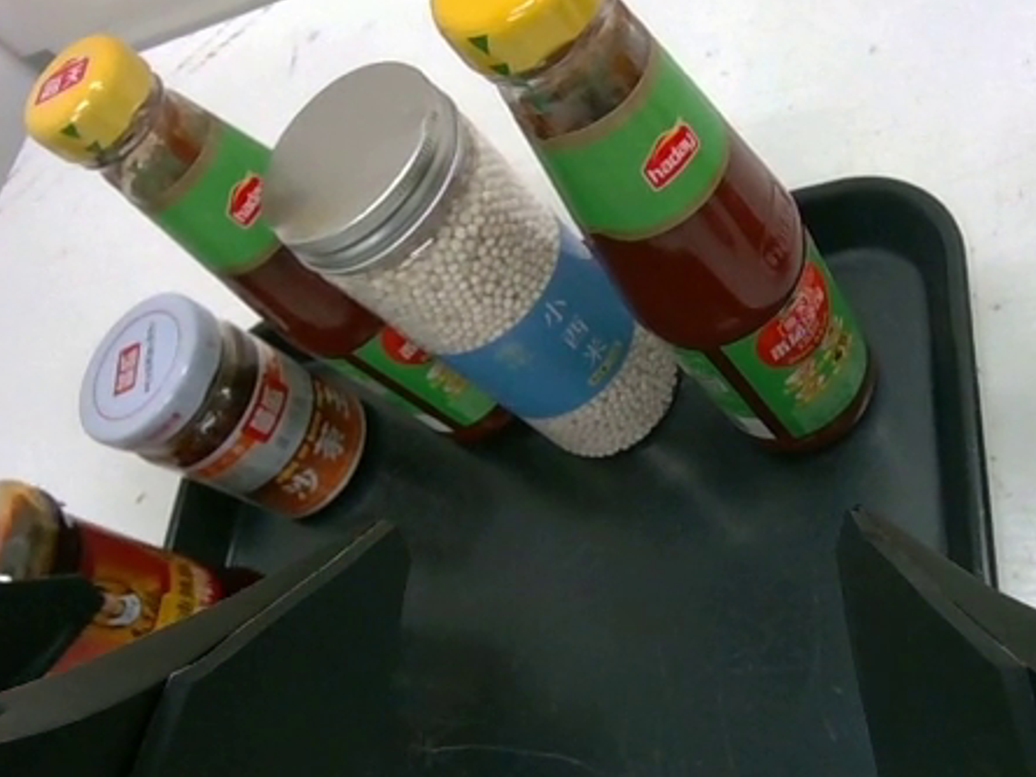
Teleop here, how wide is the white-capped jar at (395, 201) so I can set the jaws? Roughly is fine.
5cm
